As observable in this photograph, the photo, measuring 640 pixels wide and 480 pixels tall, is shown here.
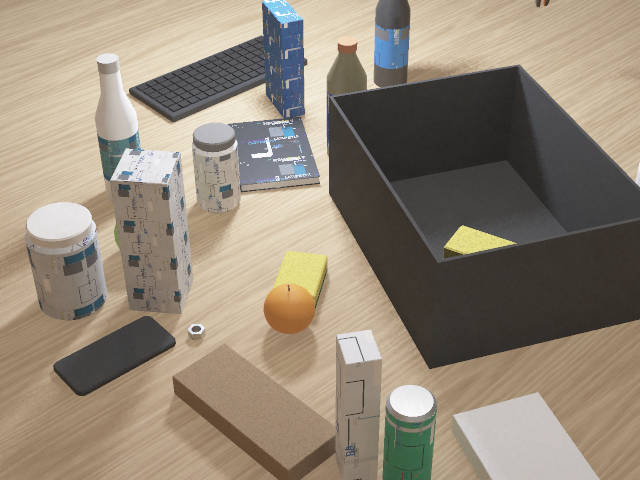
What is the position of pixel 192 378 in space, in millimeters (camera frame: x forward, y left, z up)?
(1276, 152, -165)

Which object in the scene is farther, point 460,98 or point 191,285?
point 460,98

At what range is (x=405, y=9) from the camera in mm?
1804

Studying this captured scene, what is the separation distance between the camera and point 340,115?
1490mm

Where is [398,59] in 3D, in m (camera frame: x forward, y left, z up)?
(1.850, -0.136, 0.312)

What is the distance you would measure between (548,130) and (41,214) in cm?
71.8

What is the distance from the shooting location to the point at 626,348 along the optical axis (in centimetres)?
135.7

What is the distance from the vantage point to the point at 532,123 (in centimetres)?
158.5

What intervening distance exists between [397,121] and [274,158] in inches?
8.52

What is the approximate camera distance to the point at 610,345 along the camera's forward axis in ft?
4.468

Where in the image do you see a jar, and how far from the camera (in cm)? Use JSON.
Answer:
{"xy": [65, 261], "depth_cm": 134.0}

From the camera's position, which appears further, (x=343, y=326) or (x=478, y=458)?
(x=343, y=326)

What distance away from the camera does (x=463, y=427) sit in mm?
1217

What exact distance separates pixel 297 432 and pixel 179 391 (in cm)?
16.6

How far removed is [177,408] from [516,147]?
27.37 inches

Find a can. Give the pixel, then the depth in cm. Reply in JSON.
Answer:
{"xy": [409, 433], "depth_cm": 109.6}

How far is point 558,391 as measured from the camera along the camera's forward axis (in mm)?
1298

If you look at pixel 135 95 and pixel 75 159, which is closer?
pixel 75 159

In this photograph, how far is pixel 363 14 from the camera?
211.9cm
